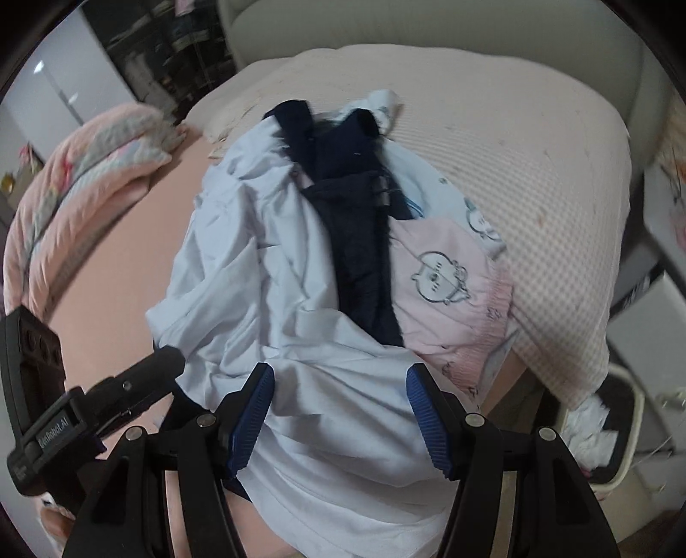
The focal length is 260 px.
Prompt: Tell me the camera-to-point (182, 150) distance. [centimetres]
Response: 60.0 centimeters

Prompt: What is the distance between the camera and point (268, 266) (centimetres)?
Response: 18.0 centimeters

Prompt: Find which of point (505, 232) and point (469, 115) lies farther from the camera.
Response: Point (469, 115)

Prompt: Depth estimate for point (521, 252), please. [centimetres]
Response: 14.2 centimeters

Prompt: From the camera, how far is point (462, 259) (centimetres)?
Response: 14.9 centimeters

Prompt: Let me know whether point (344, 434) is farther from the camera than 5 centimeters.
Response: Yes

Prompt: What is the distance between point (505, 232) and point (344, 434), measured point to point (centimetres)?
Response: 15.6 centimeters

